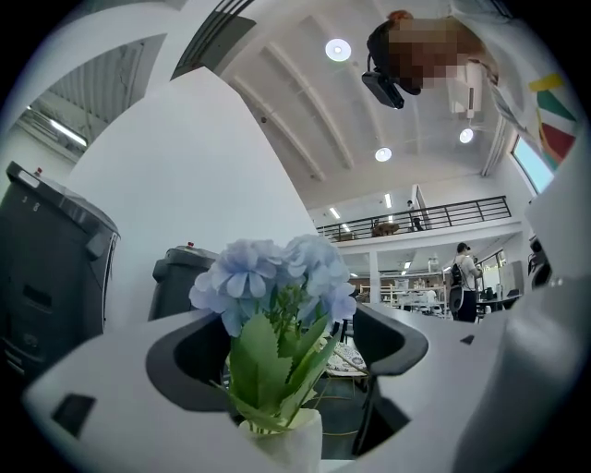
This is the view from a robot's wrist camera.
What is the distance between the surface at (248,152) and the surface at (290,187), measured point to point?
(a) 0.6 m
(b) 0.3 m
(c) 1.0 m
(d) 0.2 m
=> c
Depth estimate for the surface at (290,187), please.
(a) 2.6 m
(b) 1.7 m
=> a
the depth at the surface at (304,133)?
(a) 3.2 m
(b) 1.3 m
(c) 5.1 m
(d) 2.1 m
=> c
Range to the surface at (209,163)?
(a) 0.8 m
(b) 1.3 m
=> b
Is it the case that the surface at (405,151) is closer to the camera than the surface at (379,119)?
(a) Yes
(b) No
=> b
